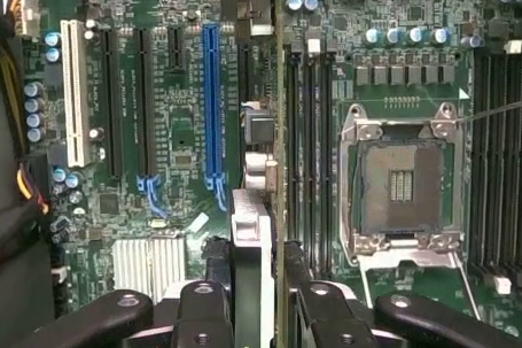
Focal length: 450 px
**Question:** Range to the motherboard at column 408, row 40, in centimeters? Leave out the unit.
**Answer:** 26.9

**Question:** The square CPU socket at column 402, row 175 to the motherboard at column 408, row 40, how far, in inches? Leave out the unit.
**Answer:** 3.2

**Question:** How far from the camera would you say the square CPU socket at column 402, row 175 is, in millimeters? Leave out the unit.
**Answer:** 280

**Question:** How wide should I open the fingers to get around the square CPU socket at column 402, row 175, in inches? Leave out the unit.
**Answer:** 2.0

